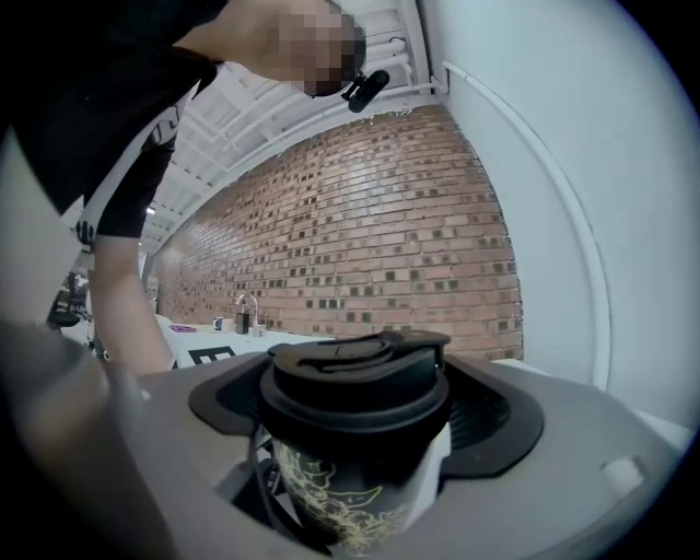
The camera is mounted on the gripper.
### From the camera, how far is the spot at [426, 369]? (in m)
Roughly 0.087 m

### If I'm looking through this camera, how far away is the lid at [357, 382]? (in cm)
Roughly 7.1 cm

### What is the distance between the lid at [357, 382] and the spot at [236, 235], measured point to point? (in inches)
Roughly 64.7 in

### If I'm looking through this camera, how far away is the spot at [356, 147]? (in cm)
Roughly 99.8 cm

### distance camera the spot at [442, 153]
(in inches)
Roughly 30.2 in

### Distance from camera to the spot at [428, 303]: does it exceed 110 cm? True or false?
False

